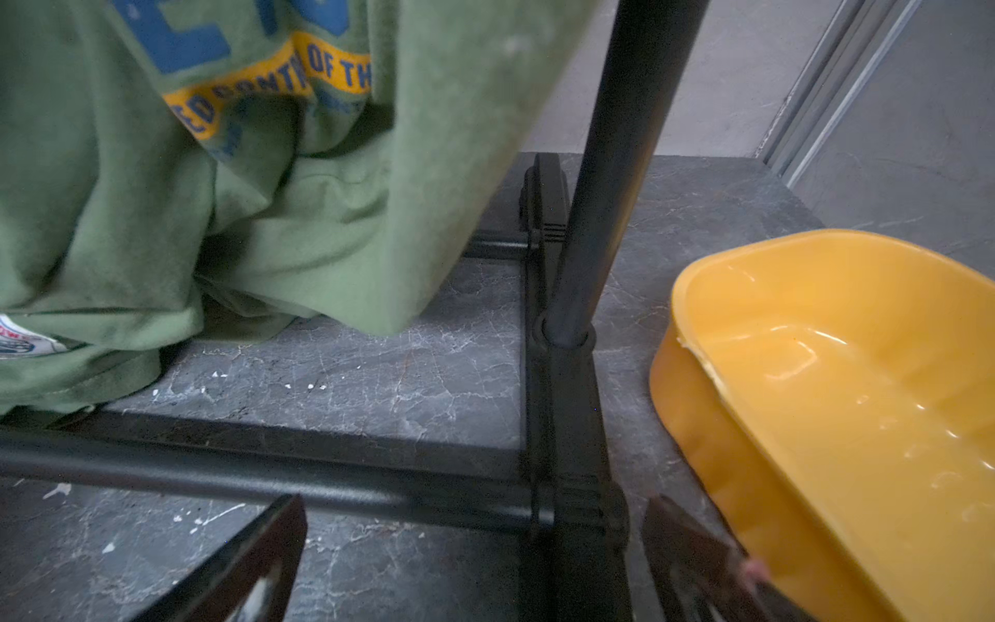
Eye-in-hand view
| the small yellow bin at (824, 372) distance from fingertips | 9.2 inches |
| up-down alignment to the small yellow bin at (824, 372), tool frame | down by 1.4 inches |
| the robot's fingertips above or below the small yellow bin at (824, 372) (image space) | below |
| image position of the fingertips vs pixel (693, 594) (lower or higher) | higher |
